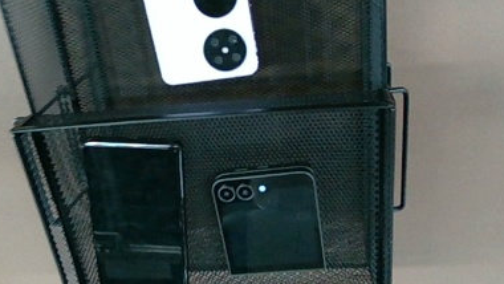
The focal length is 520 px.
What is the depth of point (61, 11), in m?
0.41
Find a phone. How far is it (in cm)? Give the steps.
Position in the image: (134, 179)
Opposite edges: (93, 232), (185, 228)
Span in the image = sqrt((185 - 93)**2 + (232 - 228)**2) = 92 px
Real span ~ 7.0 cm
Distance = focal length * real span / span in the image = 520 * 7.0 / 92 = 39.6 cm
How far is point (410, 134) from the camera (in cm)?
47.5
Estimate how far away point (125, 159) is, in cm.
35.9
